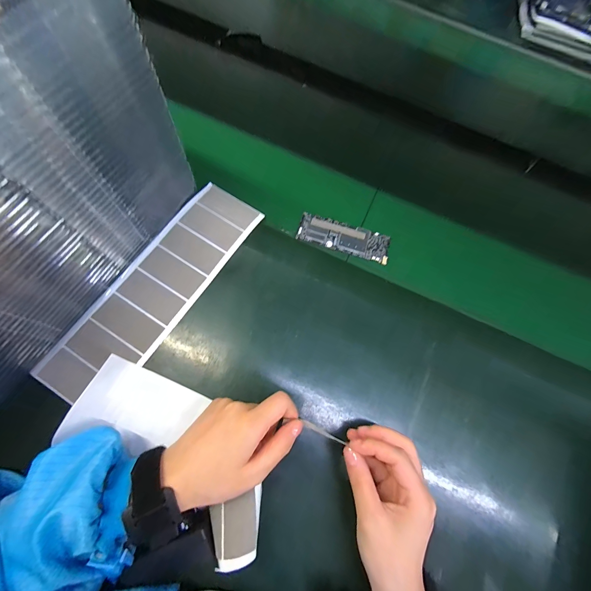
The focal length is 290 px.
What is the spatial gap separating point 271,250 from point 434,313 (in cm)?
21.6

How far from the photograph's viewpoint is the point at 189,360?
31.3 cm

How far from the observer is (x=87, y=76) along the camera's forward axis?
205 millimetres

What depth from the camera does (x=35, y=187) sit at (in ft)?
0.68

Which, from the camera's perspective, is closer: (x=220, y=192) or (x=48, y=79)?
(x=48, y=79)

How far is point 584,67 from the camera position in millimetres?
638

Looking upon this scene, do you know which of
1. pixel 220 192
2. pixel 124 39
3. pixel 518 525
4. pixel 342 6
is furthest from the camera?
pixel 342 6

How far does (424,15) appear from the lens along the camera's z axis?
72.9 centimetres

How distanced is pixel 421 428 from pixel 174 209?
0.38 meters

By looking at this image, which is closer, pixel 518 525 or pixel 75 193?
pixel 75 193

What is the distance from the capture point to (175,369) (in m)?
0.31

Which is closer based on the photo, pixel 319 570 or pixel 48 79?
pixel 48 79

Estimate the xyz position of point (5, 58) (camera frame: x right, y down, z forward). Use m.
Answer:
(-0.164, -0.134, 0.163)

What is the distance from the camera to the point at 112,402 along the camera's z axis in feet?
0.91

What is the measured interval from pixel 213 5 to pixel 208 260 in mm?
1162

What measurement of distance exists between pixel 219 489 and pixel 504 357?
0.35m

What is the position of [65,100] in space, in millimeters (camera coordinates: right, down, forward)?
(-158, -134, 199)

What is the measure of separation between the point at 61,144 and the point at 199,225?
0.562ft

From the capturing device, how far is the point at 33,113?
185mm

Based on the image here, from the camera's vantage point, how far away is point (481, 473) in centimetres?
30.1

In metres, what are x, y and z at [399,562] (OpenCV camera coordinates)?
(0.079, 0.202, 0.218)

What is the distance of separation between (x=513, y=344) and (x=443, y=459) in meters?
0.17

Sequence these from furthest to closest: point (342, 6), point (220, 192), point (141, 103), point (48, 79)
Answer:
point (342, 6)
point (220, 192)
point (141, 103)
point (48, 79)
